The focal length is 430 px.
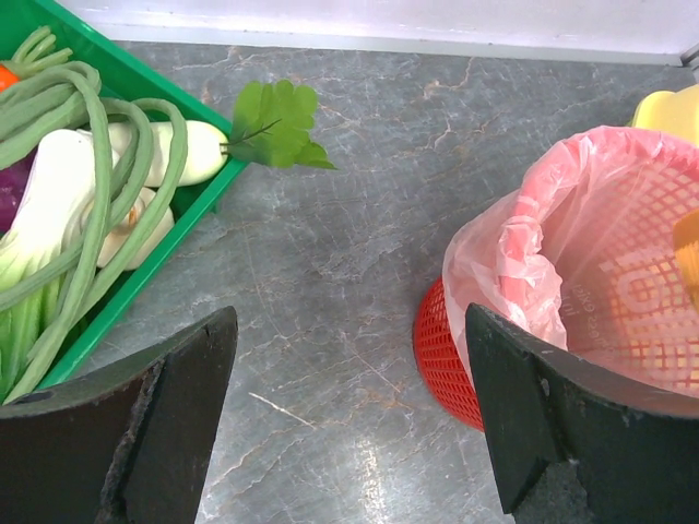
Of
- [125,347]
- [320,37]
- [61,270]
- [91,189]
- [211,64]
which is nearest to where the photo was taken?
[61,270]

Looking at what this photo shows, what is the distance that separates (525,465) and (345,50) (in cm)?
51.1

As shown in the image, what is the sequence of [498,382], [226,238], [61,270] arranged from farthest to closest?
[226,238] → [61,270] → [498,382]

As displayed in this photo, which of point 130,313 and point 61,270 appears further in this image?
point 130,313

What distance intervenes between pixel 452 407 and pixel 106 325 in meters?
0.30

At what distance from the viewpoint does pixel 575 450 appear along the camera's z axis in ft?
0.25

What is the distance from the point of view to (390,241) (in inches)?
18.07

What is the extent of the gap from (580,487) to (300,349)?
13.55 inches

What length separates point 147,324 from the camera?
0.37 m

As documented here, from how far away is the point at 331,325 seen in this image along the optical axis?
0.42 m

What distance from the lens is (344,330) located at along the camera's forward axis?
1.379 feet

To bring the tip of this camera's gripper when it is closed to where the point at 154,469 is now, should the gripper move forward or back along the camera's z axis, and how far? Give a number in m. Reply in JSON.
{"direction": "back", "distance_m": 0.061}

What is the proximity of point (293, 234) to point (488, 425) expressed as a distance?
1.090 ft

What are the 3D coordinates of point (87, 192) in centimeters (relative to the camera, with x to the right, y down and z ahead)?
(-19.1, -5.0, 30.1)

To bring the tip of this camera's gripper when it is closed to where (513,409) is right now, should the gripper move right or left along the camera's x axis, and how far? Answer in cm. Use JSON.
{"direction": "right", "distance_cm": 4.1}

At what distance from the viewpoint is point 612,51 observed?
25.64 inches

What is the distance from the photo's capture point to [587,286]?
0.41 metres

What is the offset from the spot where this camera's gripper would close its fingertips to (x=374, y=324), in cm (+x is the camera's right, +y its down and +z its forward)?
(2.0, 4.2, 28.1)

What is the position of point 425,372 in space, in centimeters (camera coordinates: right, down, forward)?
(6.6, 10.4, 40.7)

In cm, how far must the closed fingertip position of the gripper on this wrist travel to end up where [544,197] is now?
16.2

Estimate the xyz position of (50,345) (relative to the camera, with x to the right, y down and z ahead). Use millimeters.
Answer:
(-203, 55, 282)

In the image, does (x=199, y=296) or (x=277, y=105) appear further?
(x=199, y=296)

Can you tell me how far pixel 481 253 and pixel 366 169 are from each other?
0.25 meters

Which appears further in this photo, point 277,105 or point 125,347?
point 125,347

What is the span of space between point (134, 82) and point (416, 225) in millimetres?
305

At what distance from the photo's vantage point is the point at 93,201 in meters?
0.31

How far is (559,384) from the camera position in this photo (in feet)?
0.27
